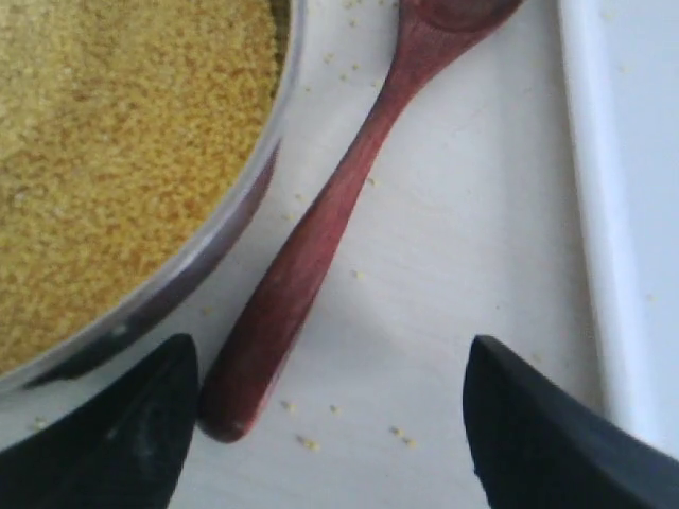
[request] In the gripper's frame, what is the left/right and up/down move toward the spoon at (437, 29) (inches)?
[reply] That's 1.3 inches to the right and 2.9 inches up.
[request] Is the gripper going to be short of the spoon at (437, 29) even after moving 4 inches in the direction it points?
[reply] no
